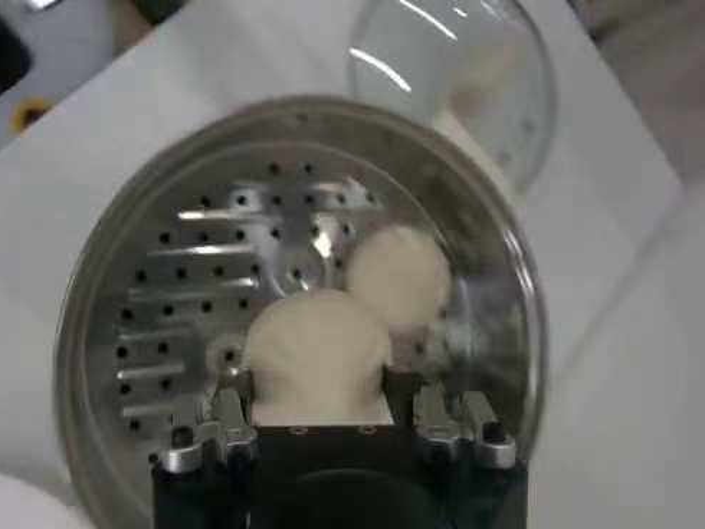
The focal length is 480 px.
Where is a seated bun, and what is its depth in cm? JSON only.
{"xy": [400, 275], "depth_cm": 31.5}
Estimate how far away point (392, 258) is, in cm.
31.7
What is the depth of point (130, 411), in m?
0.292
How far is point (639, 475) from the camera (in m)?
0.575
